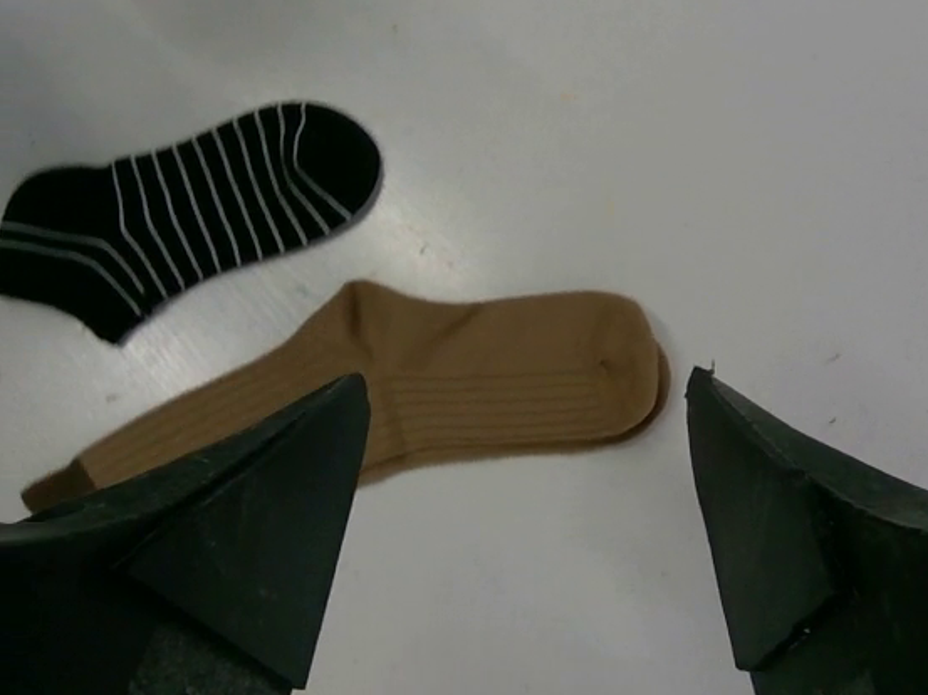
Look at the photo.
Prompt: If the aim is to nudge the black striped sock at [103, 242] so it ends up further from the tan sock at [561, 371], should the gripper contact the black striped sock at [103, 242] on its left or right side from the camera's perspective?
Response: Right

Prompt: Would it be false to say the black striped sock at [103, 242] is to the right of the tan sock at [561, 371] from the camera's view?
Response: Yes

